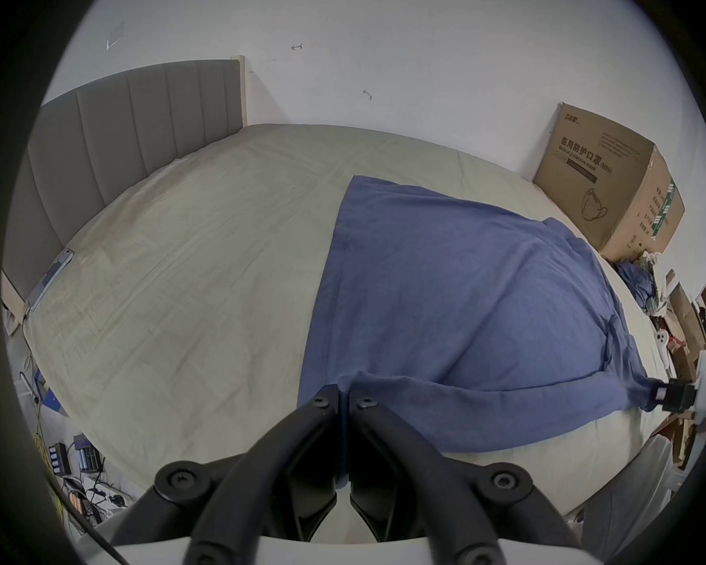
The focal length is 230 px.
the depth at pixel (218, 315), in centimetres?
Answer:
18.6 centimetres, roughly.
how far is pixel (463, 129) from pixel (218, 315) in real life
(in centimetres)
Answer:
117.1 centimetres or so.
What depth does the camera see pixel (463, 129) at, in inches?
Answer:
32.6 inches, roughly.
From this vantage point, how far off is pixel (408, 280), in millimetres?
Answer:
Roughly 245 millimetres from the viewpoint.
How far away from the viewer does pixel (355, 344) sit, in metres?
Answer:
Its depth is about 0.185 metres.
